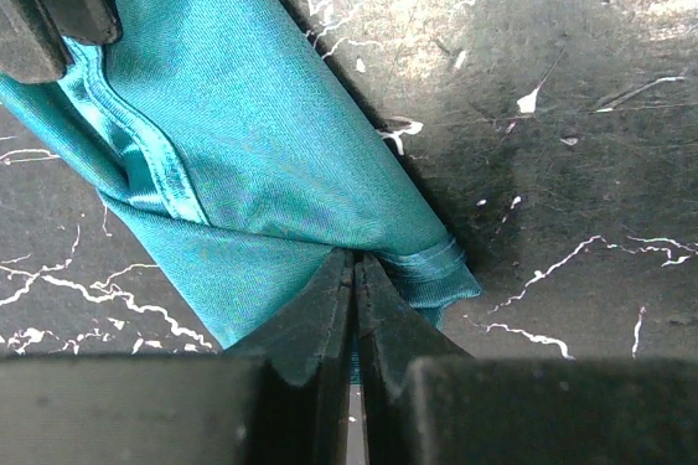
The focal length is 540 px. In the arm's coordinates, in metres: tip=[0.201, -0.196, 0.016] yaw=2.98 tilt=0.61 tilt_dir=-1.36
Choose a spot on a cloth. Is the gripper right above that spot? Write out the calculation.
Cloth: pixel (198, 115)
Where the gripper would land: (359, 249)
Error right in the picture ≈ -0.042 m
Error up in the picture ≈ 0.038 m
Picture right, in the arm's axes = (cos(yaw), sin(yaw)) = (cos(2.98), sin(2.98)) = (-0.987, 0.161)
Picture up, in the arm's axes = (-sin(yaw), cos(yaw)) = (-0.161, -0.987)
Move = error right * picture right + error up * picture up = -0.042 * (-0.987, 0.161) + 0.038 * (-0.161, -0.987) = (0.035, -0.044) m
Goal = tip + move = (0.201, -0.196) + (0.035, -0.044) = (0.236, -0.240) m
Distance to move = sqrt(0.035^2 + (-0.044)^2) = 0.056 m
Lined up (within 0.02 m)? 0.056 >= 0.02, so no
